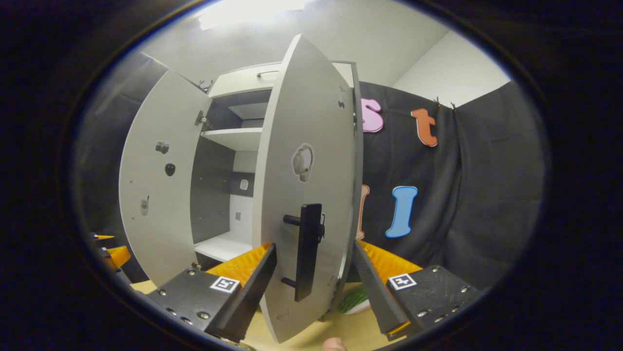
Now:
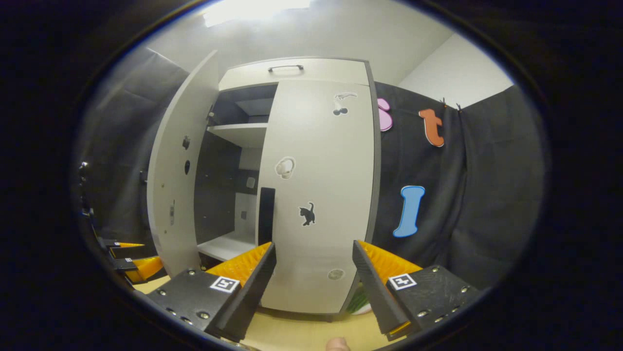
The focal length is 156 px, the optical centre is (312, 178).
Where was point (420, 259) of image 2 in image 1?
[416, 259]
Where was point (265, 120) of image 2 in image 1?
[260, 124]
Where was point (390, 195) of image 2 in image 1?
[381, 195]
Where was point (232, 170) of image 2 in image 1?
[227, 173]
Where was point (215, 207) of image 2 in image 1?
[210, 209]
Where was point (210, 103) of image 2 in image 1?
[198, 109]
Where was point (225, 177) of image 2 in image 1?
[220, 180]
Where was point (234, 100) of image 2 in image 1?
[227, 105]
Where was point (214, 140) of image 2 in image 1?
[208, 145]
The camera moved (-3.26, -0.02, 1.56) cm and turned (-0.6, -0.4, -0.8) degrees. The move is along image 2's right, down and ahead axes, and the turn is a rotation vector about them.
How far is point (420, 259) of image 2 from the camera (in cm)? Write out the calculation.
Same point in image 1: (416, 259)
Lens distortion: too large to triangulate
Depth ≈ 64.7 cm
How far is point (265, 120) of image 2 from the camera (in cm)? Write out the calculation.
Same point in image 1: (260, 124)
Lens distortion: too large to triangulate
Depth ≈ 64.2 cm
